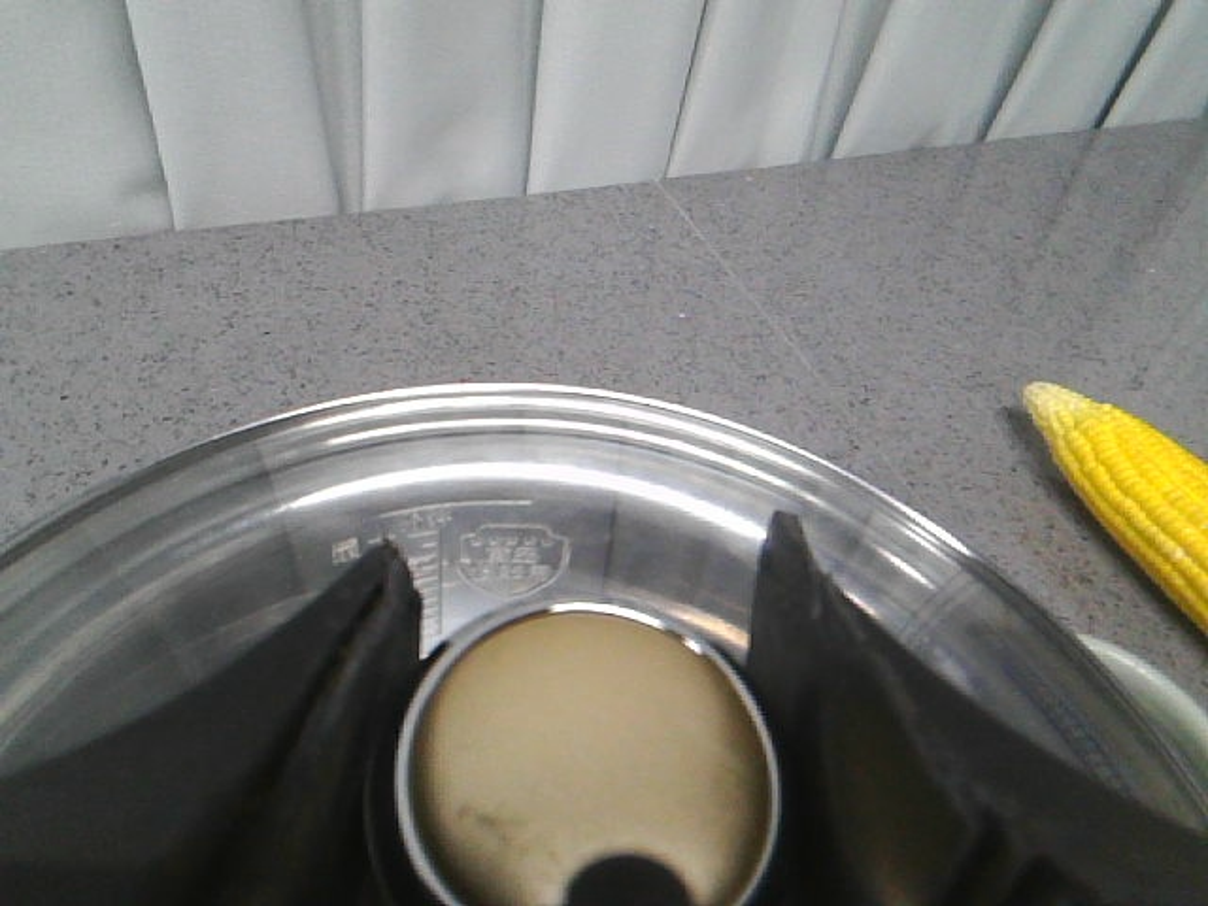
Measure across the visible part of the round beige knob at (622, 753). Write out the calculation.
Physical size ≈ 3.9 cm
Edges: (397, 753), (774, 753)
Apparent size = 774 - 397 = 377 px
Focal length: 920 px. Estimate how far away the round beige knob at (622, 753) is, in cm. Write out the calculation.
Distance = focal length × physical size / apparent size = 920 × 3.9 / 377 = 9.5 cm
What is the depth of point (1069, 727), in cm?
17.6
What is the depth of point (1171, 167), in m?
0.697
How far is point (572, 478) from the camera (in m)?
0.221
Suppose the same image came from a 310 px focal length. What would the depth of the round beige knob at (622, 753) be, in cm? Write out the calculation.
Distance = focal length × physical size / apparent size = 310 × 3.9 / 377 = 3.2 cm
